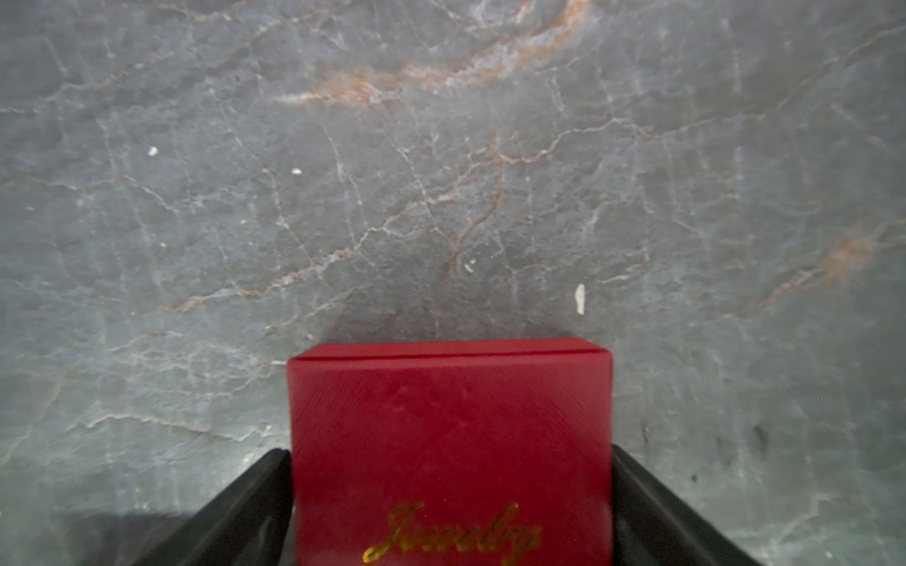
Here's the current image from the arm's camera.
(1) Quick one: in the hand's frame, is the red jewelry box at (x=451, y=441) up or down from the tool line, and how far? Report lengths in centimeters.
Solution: 2.0 centimeters up.
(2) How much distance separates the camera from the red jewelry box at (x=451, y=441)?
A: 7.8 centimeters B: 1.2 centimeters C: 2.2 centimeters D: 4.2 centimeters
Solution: A
